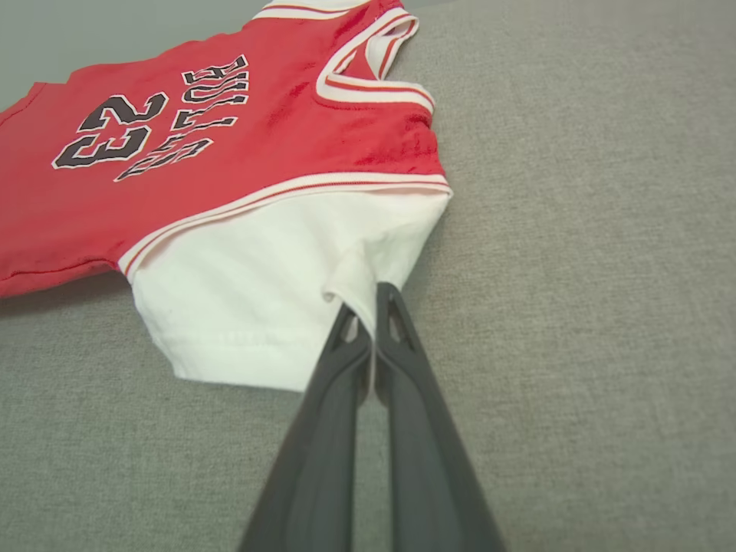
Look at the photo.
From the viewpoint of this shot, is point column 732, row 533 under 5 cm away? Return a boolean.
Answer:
False
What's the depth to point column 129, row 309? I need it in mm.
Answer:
207 mm
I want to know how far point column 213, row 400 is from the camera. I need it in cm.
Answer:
17.6 cm
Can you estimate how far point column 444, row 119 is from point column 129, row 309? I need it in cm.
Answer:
21.5 cm
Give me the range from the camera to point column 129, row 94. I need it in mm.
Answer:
293 mm
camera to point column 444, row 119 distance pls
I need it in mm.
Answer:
232 mm
